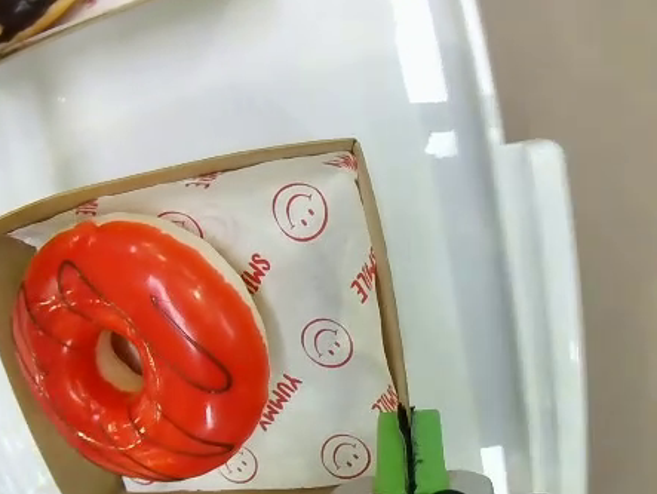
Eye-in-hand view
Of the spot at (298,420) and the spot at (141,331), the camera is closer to the spot at (141,331).
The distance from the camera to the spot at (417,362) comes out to 169mm.
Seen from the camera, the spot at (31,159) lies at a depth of 174mm.
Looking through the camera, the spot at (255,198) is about 163mm away.
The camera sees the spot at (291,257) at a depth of 167mm.
